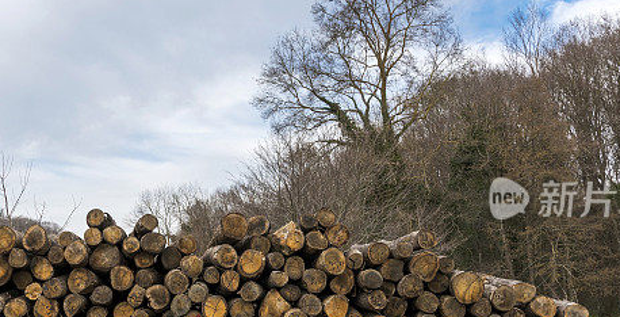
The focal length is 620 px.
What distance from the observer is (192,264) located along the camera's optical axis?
5505mm

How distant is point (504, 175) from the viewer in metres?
21.9

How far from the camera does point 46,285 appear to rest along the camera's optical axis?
5360mm

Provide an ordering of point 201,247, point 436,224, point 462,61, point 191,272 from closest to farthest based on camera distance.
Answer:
point 191,272
point 201,247
point 436,224
point 462,61

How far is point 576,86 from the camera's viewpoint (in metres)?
26.2

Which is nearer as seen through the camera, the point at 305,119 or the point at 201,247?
the point at 201,247

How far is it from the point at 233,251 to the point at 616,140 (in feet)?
75.7

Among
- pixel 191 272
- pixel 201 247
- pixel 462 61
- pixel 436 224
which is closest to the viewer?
pixel 191 272

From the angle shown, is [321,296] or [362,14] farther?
[362,14]

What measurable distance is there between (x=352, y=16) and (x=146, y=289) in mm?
19656

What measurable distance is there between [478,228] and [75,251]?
1815cm

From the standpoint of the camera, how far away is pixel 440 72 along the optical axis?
23.9 metres

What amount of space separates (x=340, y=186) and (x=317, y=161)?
164 cm

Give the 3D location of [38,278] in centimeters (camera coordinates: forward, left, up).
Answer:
(543, 251, -110)

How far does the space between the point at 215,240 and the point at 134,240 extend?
2.79 feet

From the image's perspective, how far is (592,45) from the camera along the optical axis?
2686 centimetres

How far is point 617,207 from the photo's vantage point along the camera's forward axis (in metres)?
23.5

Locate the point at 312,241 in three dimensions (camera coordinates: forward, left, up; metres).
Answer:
(5.59, -0.01, -0.76)

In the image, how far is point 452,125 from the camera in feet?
76.3

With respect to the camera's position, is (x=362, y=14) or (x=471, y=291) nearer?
(x=471, y=291)

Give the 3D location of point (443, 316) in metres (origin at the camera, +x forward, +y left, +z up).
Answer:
(5.61, -1.19, -1.42)

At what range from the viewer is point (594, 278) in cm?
2064

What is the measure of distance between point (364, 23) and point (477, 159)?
6.56m
